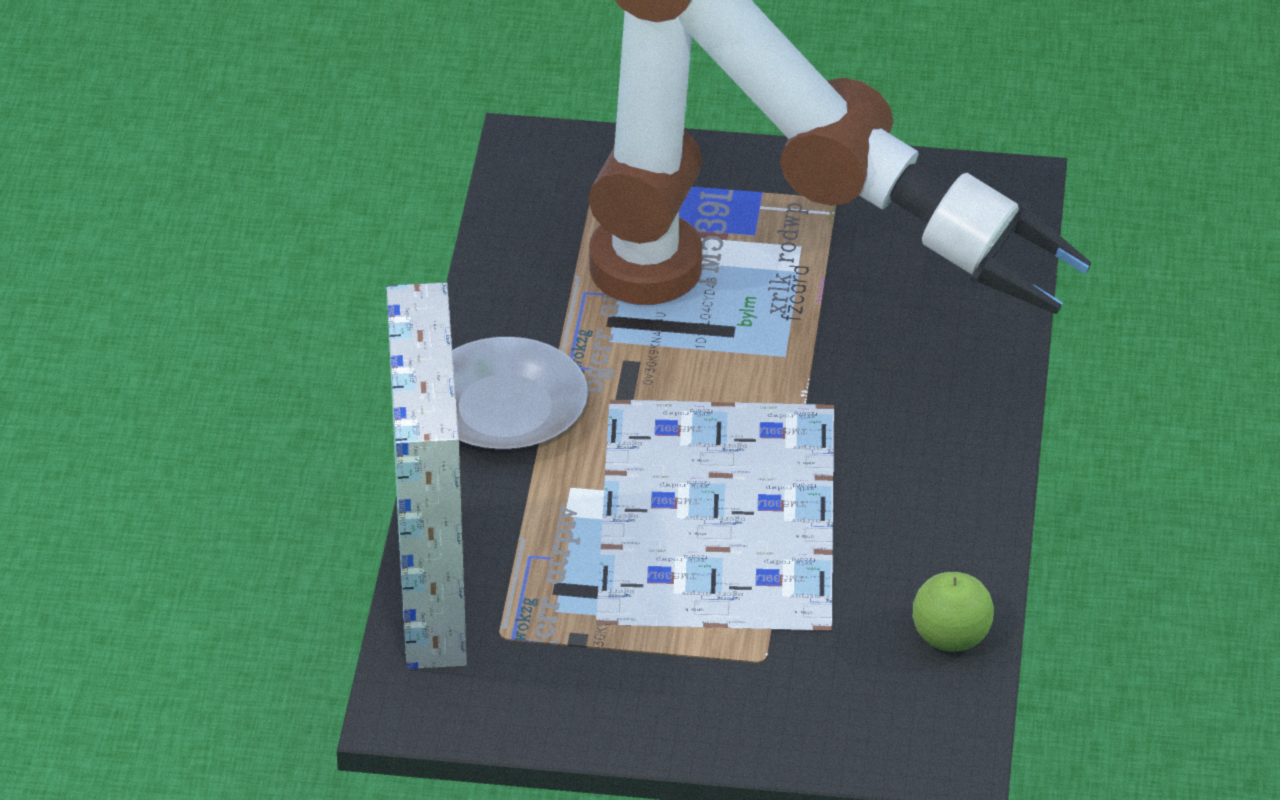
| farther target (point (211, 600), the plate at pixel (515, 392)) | point (211, 600) |
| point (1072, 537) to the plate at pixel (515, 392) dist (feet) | 5 |
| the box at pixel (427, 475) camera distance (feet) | 14 |
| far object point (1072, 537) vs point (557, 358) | point (1072, 537) |
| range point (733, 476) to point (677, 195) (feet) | 1 |
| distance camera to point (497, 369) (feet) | 15 |
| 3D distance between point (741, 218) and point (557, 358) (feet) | 1 |
